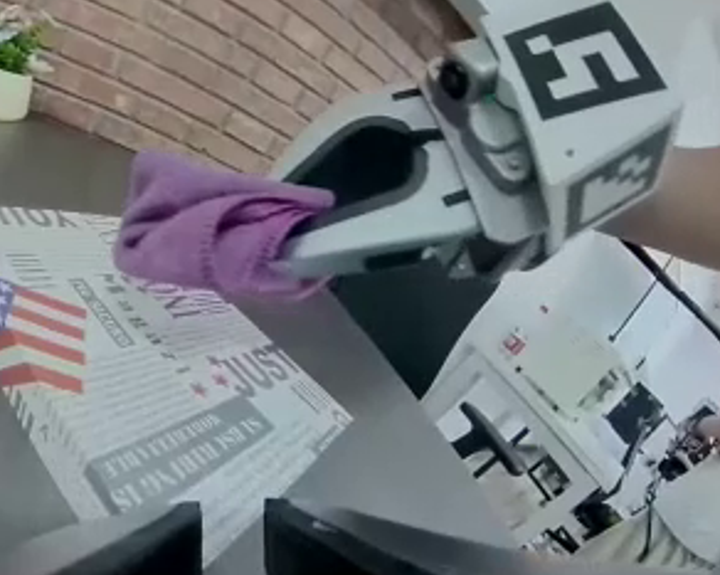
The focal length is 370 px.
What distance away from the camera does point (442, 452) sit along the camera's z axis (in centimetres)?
39.4

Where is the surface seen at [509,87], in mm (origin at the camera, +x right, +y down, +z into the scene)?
(66, -82, 154)

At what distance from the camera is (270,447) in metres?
0.17

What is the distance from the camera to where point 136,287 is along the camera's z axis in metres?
0.20

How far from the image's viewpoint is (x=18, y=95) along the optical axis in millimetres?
392

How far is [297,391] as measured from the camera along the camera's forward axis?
0.23m

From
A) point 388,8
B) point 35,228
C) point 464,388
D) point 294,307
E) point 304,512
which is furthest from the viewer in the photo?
point 464,388

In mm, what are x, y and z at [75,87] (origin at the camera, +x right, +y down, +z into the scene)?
(-495, -399, 521)

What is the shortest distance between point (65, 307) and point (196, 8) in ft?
2.35

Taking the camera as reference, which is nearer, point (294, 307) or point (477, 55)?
point (477, 55)

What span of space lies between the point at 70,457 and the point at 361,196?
0.20 meters

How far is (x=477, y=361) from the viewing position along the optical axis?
1.34 meters

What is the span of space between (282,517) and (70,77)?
798mm

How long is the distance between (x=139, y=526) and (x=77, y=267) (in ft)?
0.58

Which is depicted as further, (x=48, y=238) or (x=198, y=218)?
(x=48, y=238)

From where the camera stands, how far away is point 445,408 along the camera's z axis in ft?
4.44

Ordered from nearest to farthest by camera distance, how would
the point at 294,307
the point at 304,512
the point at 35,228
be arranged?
the point at 304,512 < the point at 35,228 < the point at 294,307

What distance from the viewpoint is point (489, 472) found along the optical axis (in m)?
2.12

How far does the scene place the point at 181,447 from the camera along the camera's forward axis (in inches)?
5.16

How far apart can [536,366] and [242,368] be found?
1.32m

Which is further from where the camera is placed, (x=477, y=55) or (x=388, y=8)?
(x=388, y=8)

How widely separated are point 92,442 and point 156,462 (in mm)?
26

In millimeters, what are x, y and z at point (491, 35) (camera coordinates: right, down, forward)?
(65, -111, 159)
